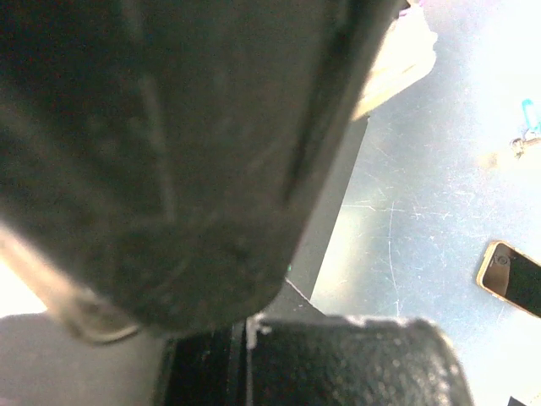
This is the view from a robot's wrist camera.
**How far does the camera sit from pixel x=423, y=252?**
Roughly 0.457 m

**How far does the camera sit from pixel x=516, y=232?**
Roughly 0.497 m

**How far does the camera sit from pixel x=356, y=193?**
Roughly 0.428 m

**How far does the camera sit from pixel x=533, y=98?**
Roughly 0.492 m

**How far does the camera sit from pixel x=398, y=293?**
Roughly 0.450 m

